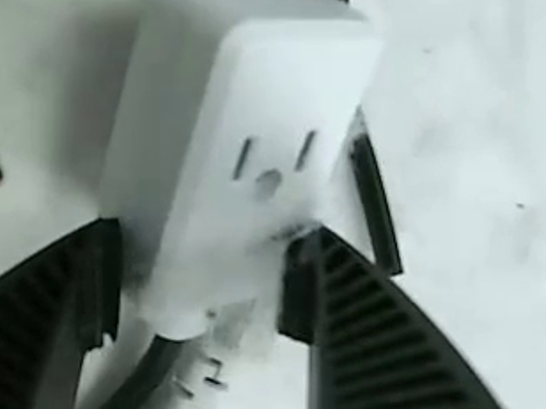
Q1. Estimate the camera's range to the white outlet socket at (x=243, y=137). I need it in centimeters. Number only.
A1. 11.1

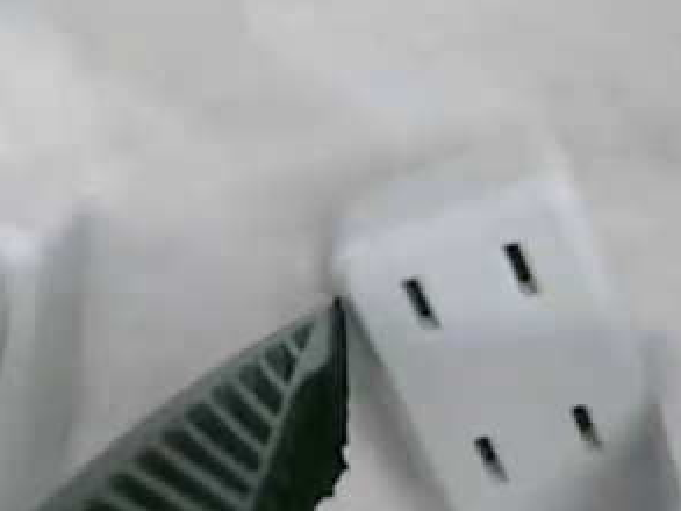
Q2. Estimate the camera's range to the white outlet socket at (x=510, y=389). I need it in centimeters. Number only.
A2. 12.7

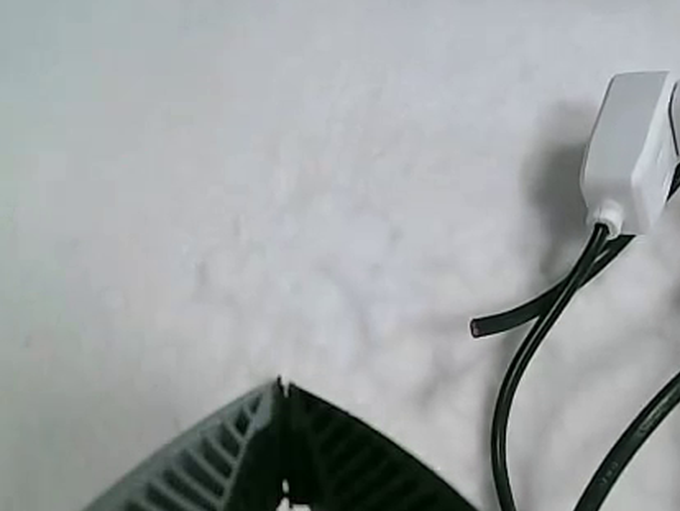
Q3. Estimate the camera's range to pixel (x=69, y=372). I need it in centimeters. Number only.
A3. 21.7

